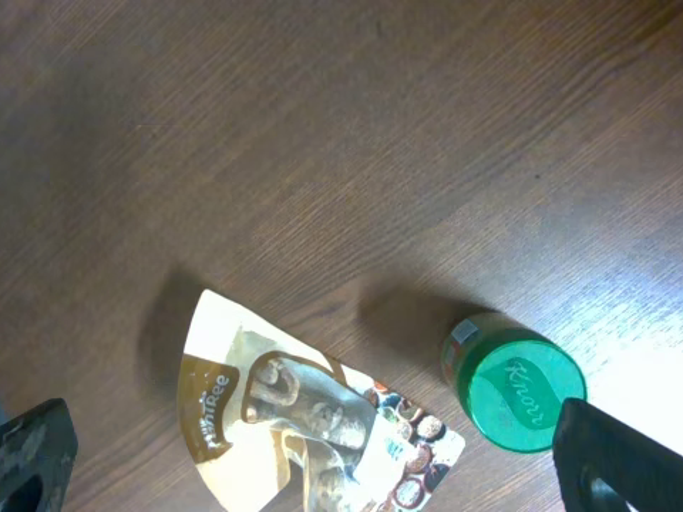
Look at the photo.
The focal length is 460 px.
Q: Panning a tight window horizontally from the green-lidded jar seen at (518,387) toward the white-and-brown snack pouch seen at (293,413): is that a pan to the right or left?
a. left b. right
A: a. left
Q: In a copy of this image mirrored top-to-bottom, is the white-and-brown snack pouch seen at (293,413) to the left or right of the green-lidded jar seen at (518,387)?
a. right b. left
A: b. left
